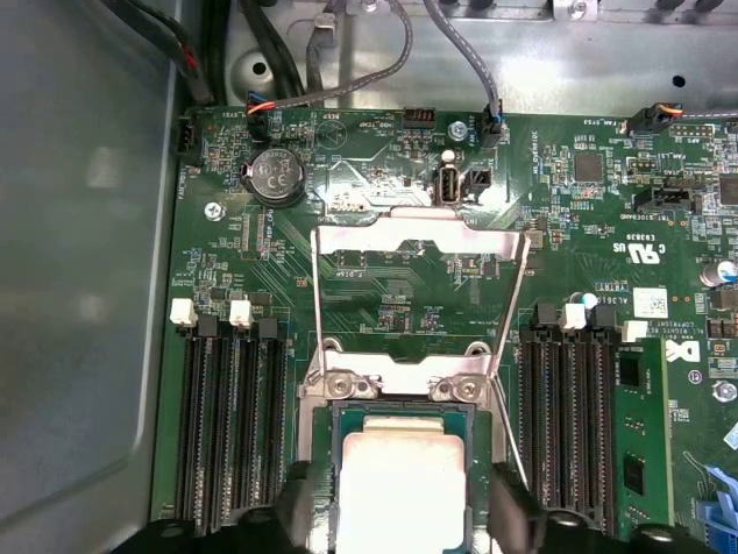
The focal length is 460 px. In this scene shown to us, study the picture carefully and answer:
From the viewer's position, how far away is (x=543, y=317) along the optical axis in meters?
0.156

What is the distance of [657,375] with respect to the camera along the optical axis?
0.467 ft

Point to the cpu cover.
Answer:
[417, 236]

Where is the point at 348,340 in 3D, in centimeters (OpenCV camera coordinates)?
(-0.8, 2.4, 17.3)

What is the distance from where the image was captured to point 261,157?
0.579 ft

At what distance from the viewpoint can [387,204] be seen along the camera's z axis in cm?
18.0

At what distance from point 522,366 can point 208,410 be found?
0.381 ft

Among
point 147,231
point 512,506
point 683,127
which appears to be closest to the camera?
point 512,506

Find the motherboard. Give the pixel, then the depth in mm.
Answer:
[382, 300], 175 mm

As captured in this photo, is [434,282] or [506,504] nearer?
[506,504]

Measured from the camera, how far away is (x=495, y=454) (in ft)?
0.544

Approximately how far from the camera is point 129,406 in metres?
0.155

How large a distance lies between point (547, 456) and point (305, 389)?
91 mm

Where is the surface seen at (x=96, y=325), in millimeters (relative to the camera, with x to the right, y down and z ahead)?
(-81, 14, 136)

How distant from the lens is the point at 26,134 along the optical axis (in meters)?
0.107

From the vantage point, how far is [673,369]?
0.564ft

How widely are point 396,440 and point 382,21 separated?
0.177 meters

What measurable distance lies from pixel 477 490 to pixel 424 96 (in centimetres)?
16.0

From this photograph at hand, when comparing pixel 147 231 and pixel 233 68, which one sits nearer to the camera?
pixel 147 231
